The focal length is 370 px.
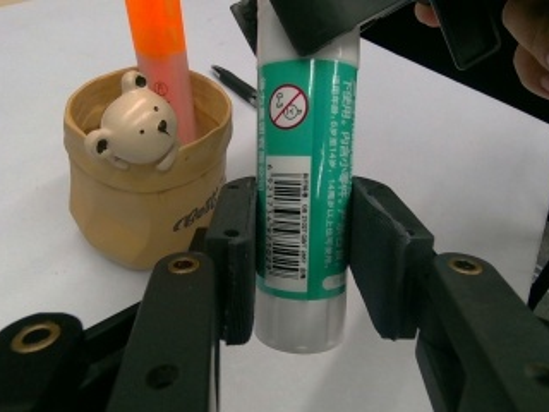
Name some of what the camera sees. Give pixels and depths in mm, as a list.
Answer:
- white cap (301, 323): 91 mm
- dark pen (234, 81): 324 mm
- orange highlighter (162, 59): 177 mm
- tan bear-faced pen cup (144, 172): 152 mm

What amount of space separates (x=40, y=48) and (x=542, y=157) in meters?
0.459

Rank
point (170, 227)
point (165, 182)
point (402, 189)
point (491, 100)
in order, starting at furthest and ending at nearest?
point (491, 100) > point (402, 189) > point (170, 227) > point (165, 182)

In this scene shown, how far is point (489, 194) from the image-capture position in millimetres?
294

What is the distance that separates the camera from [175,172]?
161mm

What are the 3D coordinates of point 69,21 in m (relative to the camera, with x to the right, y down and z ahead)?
(-0.196, -0.176, 0.354)

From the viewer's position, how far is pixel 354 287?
0.219m

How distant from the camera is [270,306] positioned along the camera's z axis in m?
0.093

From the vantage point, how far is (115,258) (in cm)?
18.9

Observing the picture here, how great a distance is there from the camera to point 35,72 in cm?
29.6

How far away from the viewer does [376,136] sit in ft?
1.050

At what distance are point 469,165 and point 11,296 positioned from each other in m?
0.333

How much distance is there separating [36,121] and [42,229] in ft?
0.321

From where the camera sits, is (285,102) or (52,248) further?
(52,248)

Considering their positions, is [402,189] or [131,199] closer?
[131,199]

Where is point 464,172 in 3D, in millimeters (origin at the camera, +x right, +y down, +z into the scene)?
(157, -28, 307)

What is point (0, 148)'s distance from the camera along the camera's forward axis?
0.240m

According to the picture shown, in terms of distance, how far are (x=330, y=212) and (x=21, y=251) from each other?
0.186m
